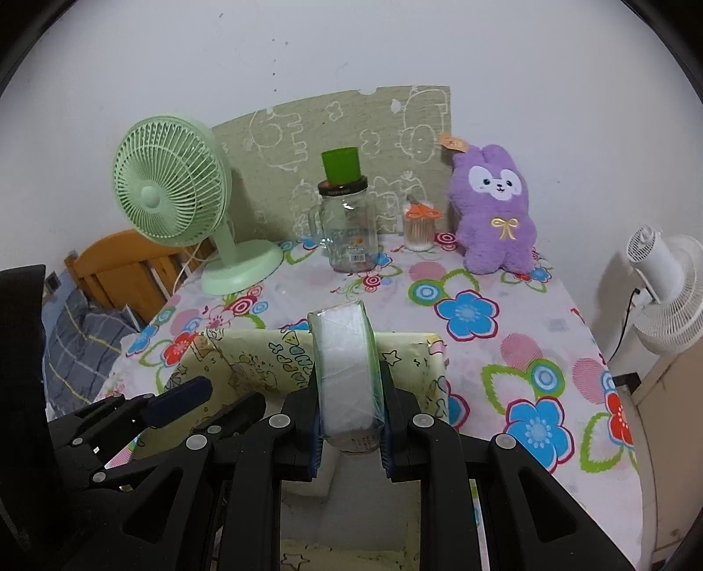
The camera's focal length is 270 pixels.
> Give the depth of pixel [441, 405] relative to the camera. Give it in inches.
Roughly 5.2 inches
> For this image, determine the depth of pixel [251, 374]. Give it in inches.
Roughly 8.9 inches
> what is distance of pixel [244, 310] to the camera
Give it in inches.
Roughly 15.4 inches
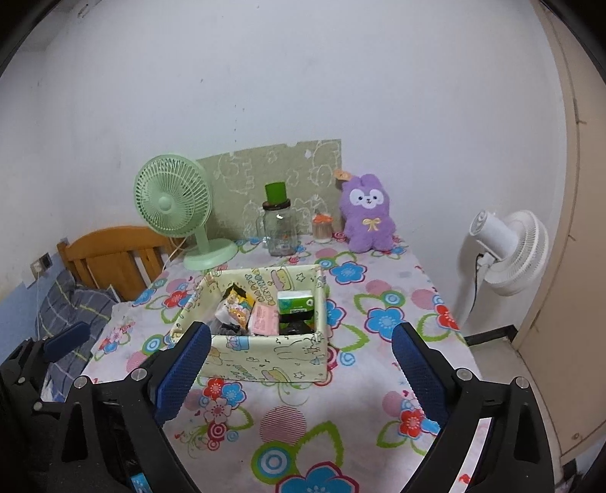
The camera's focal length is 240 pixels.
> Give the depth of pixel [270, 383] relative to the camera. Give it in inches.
Roughly 11.1 inches
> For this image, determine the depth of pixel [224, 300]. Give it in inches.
Roughly 13.3 inches
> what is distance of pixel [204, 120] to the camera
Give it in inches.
Roughly 23.5 inches
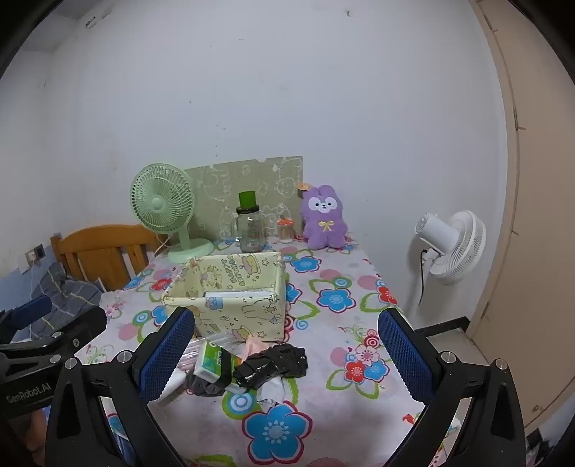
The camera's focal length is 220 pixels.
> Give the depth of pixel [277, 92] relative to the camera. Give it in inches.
Roughly 24.5 inches
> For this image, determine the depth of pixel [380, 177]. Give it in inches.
Roughly 28.8 inches
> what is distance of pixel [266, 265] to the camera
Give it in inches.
Roughly 17.6 inches
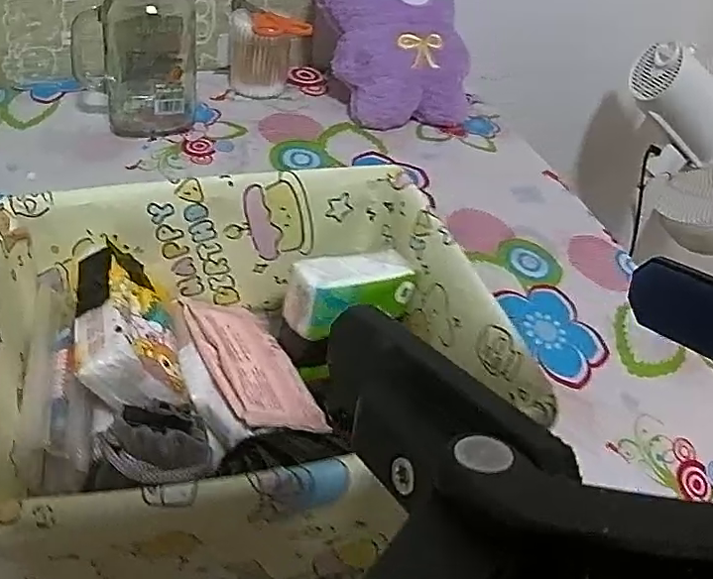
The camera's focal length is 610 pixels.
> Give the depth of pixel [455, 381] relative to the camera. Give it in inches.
Roughly 3.4 inches
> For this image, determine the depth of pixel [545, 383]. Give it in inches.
Roughly 8.0 inches
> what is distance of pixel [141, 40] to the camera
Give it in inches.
Roughly 16.2 inches
